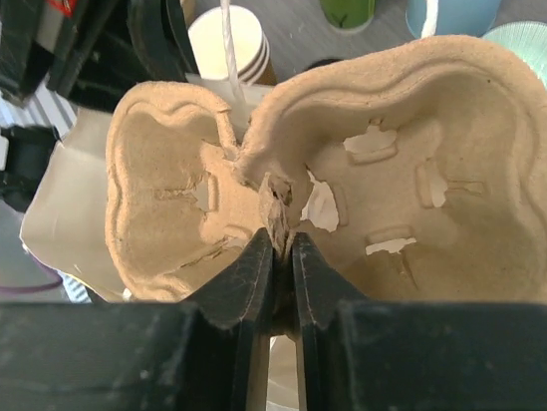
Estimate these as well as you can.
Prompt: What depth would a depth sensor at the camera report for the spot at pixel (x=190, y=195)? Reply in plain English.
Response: Somewhere near 8.1 in.

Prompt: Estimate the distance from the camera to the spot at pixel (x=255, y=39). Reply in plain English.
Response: 15.5 in or so.

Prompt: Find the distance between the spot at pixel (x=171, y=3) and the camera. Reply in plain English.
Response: About 6.8 in from the camera.

